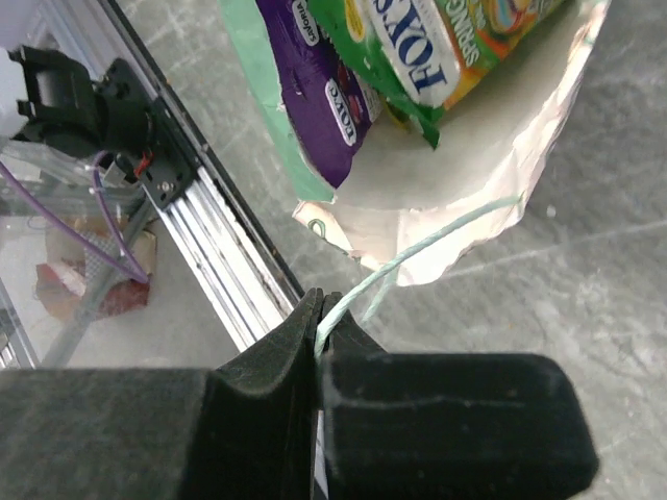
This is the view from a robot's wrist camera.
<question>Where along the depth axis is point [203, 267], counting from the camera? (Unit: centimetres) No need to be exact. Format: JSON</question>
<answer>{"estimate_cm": 47}</answer>
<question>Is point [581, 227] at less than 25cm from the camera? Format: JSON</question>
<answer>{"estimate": false}</answer>
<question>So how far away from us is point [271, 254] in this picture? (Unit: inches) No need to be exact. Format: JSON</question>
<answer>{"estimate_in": 17}</answer>
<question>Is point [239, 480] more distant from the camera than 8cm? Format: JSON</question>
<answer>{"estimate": false}</answer>
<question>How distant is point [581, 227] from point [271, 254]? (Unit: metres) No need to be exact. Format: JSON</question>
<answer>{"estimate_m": 0.29}</answer>
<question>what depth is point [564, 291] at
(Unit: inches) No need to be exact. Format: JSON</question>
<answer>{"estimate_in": 12}</answer>
